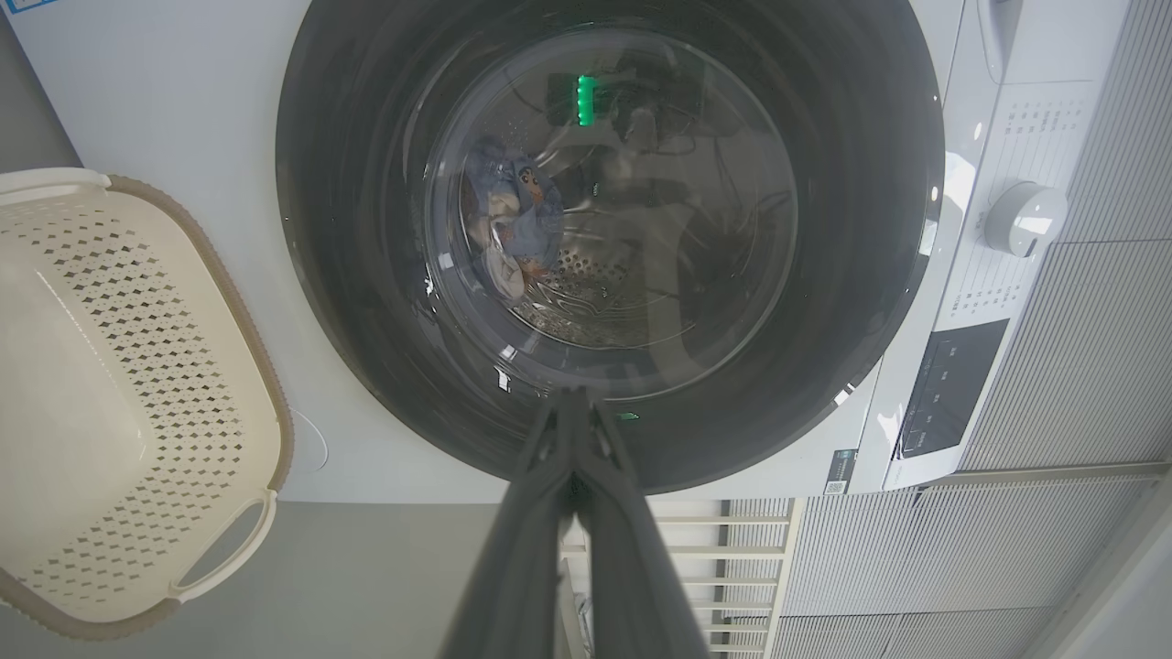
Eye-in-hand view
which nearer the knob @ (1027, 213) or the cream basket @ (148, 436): the knob
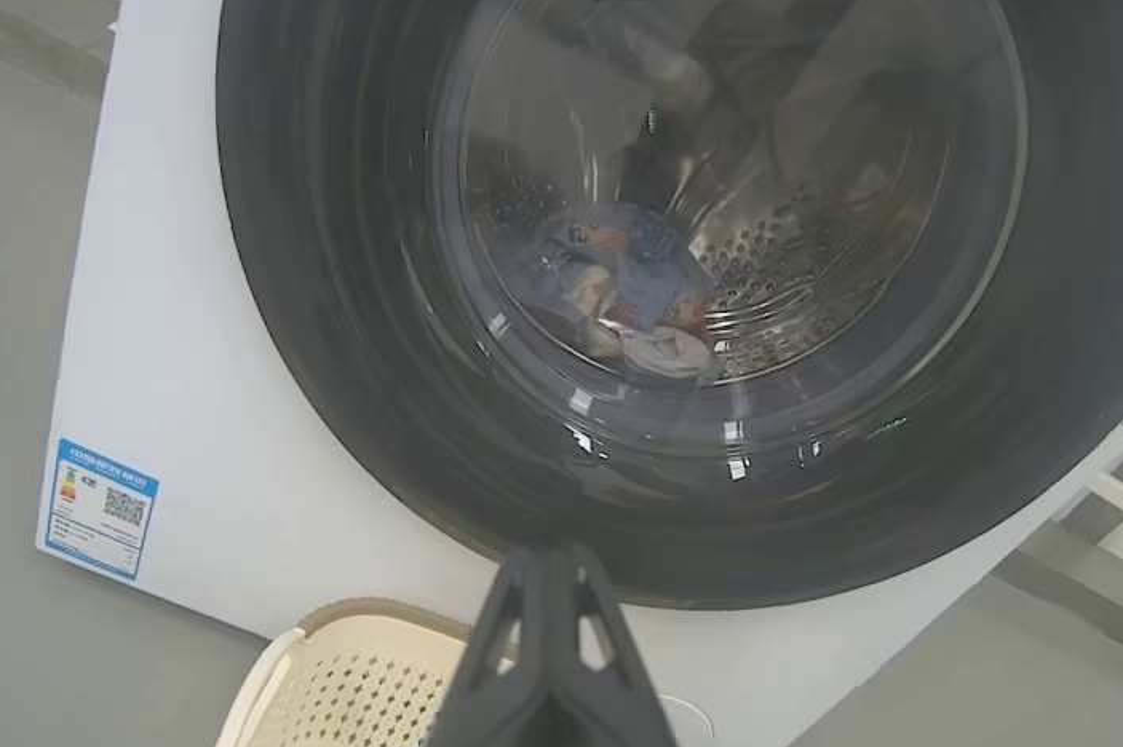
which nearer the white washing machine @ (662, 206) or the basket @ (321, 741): the white washing machine
